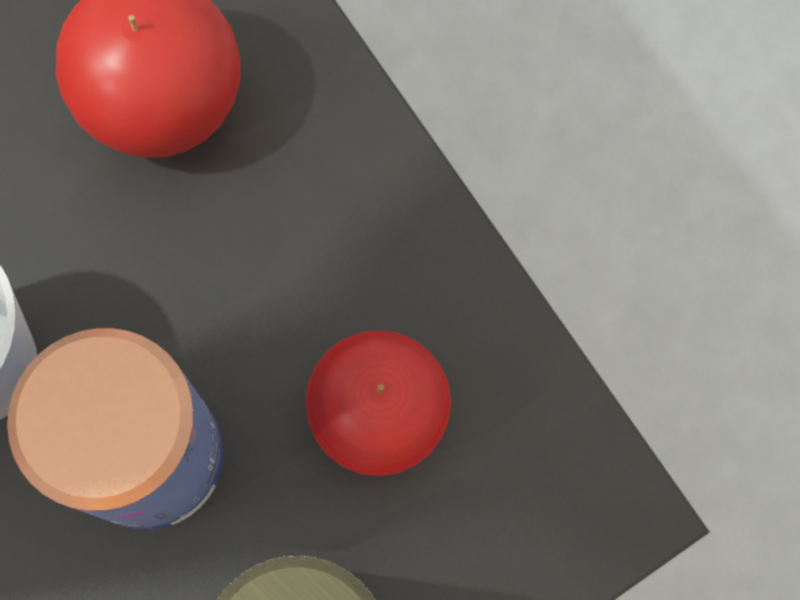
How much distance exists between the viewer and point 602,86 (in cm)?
135.9

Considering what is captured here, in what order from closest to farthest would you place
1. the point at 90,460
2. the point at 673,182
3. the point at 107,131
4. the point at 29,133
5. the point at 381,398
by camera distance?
the point at 90,460
the point at 381,398
the point at 107,131
the point at 29,133
the point at 673,182

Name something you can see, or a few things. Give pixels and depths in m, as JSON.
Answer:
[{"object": "can", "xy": [115, 430], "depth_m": 0.432}]

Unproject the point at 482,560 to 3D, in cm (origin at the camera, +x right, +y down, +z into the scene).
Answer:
(3.7, 11.7, 54.7)

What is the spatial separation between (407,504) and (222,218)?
0.161 meters

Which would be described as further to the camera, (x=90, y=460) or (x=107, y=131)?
(x=107, y=131)

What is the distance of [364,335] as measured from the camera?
52.5cm

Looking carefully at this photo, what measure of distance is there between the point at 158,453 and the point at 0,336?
164mm

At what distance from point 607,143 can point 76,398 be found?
3.260 feet

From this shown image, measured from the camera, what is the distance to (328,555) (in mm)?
544

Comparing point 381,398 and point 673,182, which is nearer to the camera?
point 381,398

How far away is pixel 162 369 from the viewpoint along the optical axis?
0.438 m

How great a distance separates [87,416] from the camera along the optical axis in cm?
43.3

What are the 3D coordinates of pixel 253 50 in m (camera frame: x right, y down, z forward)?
(-0.073, -0.124, 0.602)

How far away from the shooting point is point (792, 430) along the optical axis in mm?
1274

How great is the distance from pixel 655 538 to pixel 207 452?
20.9 centimetres

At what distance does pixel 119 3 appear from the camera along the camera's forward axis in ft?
1.721

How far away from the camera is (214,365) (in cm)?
56.3
